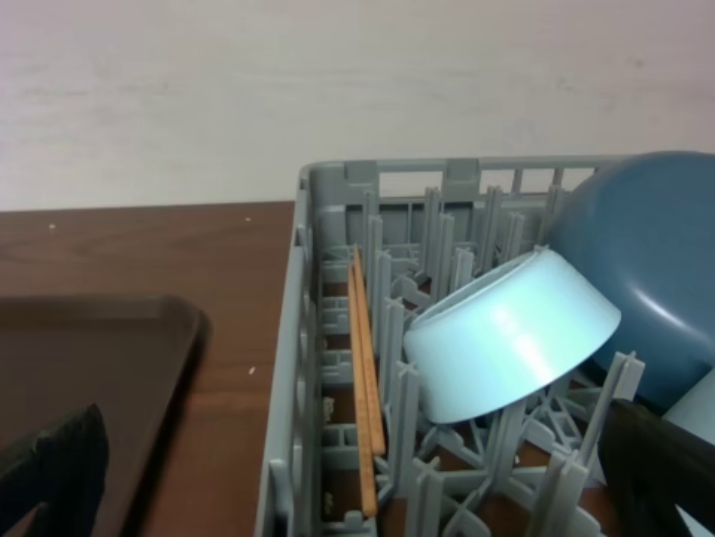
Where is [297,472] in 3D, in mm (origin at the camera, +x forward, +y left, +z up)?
(185, 23, -78)

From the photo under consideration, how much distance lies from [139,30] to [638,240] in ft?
1.687

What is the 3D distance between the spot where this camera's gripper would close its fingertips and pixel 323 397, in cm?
23.7

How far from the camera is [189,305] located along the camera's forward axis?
1.341 feet

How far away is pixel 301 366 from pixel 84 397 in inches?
7.45

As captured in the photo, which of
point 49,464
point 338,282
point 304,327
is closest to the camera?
point 49,464

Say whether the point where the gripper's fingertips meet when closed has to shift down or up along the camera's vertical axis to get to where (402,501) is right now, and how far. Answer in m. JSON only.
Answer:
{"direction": "down", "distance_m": 0.090}

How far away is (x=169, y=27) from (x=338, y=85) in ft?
0.625

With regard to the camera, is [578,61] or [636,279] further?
[578,61]

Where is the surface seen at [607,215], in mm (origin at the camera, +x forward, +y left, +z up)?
(301, -155, 33)

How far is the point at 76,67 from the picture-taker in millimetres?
521

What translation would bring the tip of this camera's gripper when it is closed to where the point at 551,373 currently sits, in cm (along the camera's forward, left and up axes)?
(12.2, -8.8, -1.3)

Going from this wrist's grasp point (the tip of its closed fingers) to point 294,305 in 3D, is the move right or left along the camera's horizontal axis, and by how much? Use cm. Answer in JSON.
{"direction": "left", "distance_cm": 3.2}

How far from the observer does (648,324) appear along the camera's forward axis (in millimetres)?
267

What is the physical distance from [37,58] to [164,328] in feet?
1.167

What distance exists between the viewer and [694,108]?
0.598m

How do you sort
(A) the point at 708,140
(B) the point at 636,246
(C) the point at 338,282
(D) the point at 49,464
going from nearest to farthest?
(D) the point at 49,464
(B) the point at 636,246
(C) the point at 338,282
(A) the point at 708,140

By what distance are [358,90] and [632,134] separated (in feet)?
1.160

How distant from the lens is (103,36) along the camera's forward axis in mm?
509

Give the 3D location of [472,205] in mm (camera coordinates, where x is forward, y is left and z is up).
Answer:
(457, -109, 60)

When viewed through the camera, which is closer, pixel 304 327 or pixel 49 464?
pixel 49 464

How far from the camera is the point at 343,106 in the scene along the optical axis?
1.850 feet

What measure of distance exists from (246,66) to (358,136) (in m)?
0.149

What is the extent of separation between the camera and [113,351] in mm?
367

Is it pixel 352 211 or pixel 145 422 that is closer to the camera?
pixel 145 422

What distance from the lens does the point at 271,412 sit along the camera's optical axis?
0.190 m

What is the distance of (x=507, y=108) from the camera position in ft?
1.906
